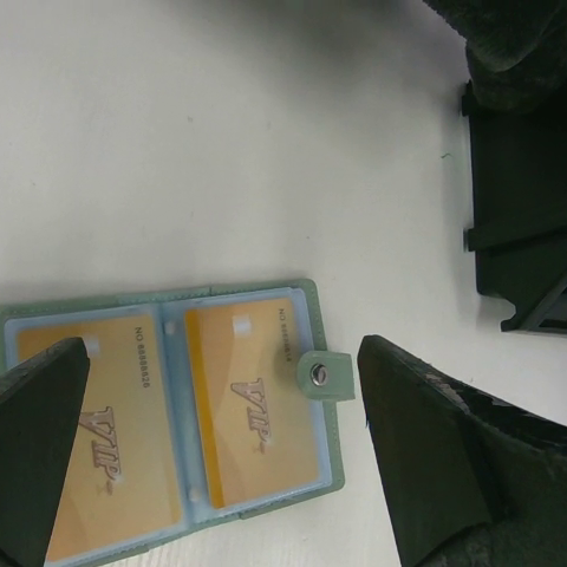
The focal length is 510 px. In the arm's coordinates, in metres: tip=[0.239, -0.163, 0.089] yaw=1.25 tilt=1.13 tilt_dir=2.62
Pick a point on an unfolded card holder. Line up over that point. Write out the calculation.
Unfolded card holder: at (176, 408)
Spot straight below the gripper: (157, 362)
Error right in the picture ≈ 0.008 m
Error up in the picture ≈ -0.018 m
Picture right, in the arm's axes = (cos(yaw), sin(yaw)) = (cos(1.25), sin(1.25)) = (0.315, 0.949)
Picture up, in the arm's axes = (-sin(yaw), cos(yaw)) = (-0.949, 0.315)
Move = error right × picture right + error up × picture up = 0.008 × (0.315, 0.949) + (-0.018) × (-0.949, 0.315) = (0.020, 0.002) m
Target = tip + move = (0.239, -0.163) + (0.020, 0.002) = (0.259, -0.161) m
Distance to move = √(0.020² + 0.002²) = 0.02010 m
Lined up to begin with (within 0.02 m)? 0.02010 ≥ 0.02, so no
